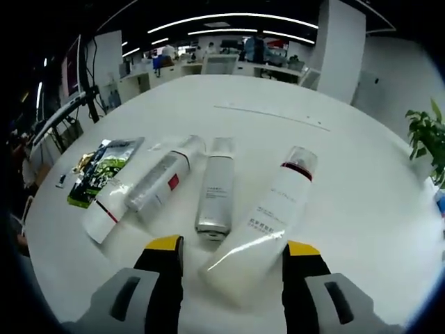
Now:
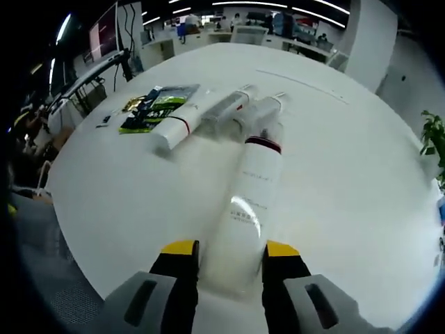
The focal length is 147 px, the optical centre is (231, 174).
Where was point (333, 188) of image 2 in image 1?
hidden
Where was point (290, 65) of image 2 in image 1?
[259, 93]
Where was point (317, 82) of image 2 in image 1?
[290, 110]
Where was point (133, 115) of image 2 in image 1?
[79, 181]
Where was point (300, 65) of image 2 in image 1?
[269, 91]
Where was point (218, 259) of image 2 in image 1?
moved
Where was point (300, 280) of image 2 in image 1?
on the gripper
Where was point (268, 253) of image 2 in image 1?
on the gripper
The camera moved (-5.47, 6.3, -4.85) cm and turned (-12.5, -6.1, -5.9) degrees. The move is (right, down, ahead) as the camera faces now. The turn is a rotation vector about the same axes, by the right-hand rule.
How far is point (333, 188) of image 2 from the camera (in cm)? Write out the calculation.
Same point in image 1: hidden, so can't triangulate
Estimated depth ≈ 15.0 cm
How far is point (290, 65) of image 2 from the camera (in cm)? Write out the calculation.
Same point in image 1: (259, 93)
Lens distortion: too large to triangulate
Estimated depth ≈ 41.1 cm
